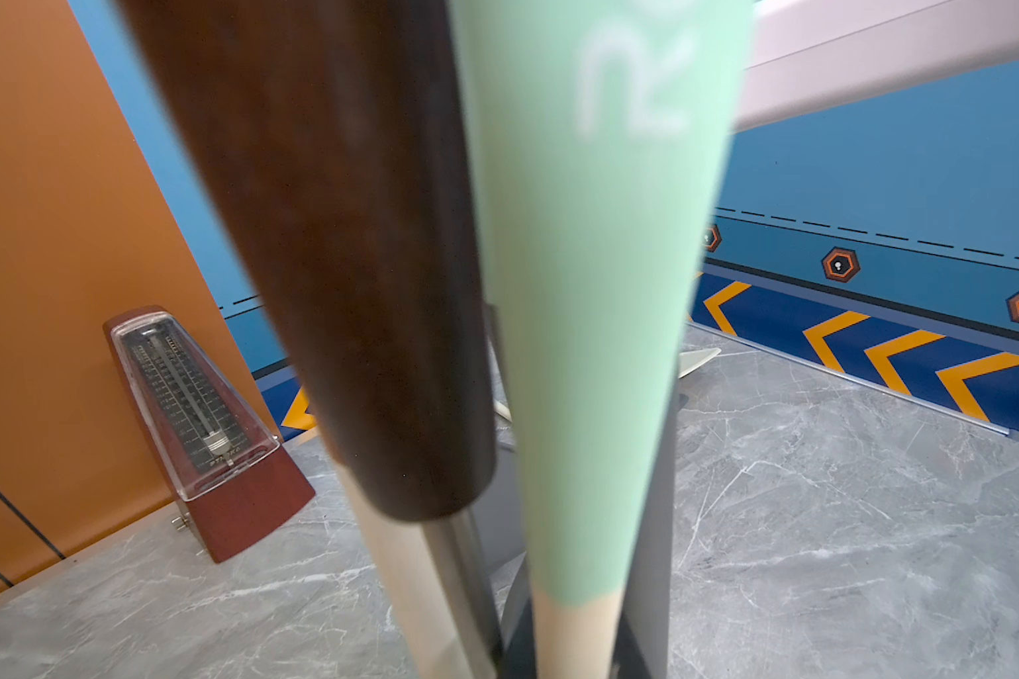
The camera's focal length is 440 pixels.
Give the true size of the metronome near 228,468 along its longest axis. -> 0.207 meters.
